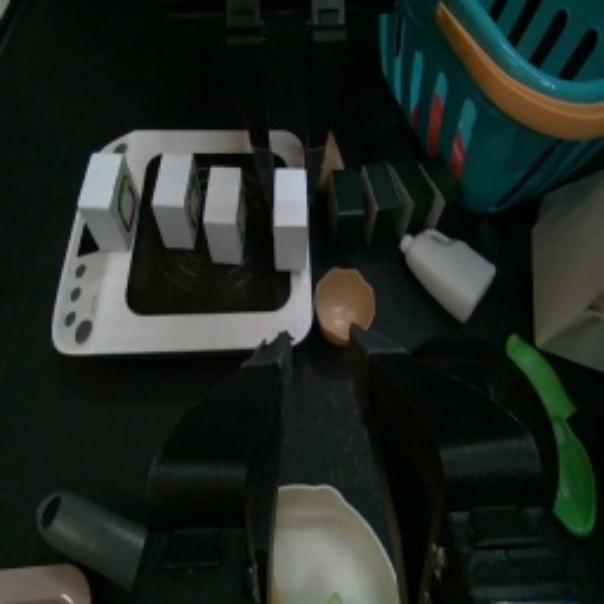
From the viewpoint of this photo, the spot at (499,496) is 71 mm away.
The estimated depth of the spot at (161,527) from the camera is 70 mm.
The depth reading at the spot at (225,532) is 70 mm.
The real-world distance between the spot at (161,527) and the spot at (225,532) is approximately 12 mm.
